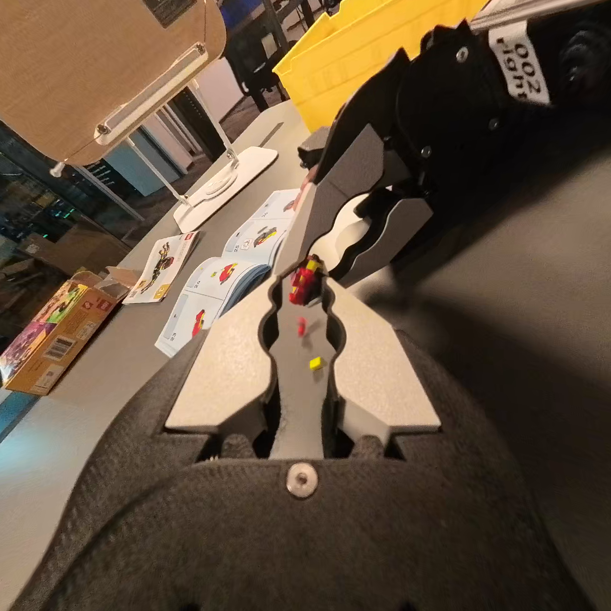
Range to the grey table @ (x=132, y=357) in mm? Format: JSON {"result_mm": 313}
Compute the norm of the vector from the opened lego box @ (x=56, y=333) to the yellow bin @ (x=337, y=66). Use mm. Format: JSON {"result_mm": 527}
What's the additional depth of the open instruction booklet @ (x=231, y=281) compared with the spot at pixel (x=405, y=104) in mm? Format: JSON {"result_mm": 130}
